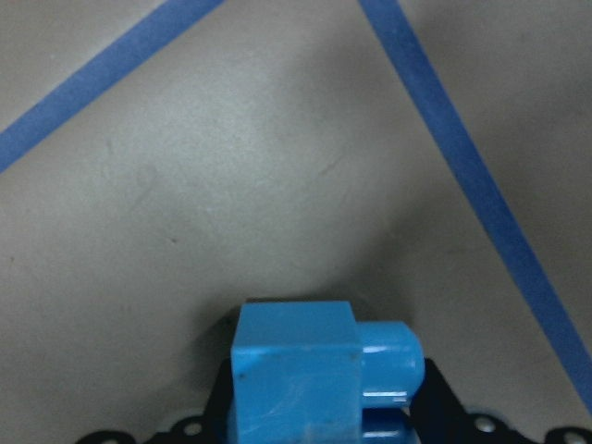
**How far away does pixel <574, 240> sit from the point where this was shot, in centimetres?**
about 14.3 centimetres

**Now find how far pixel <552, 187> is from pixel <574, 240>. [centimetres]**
about 2.0 centimetres

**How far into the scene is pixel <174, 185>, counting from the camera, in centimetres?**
about 14.3 centimetres

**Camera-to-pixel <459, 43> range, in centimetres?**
about 12.8 centimetres

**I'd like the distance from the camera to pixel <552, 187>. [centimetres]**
about 13.8 centimetres

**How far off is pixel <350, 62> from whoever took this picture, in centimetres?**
about 13.1 centimetres

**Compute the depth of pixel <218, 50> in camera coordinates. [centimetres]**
about 13.1 centimetres

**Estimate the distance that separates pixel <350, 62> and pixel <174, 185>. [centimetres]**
about 6.9 centimetres

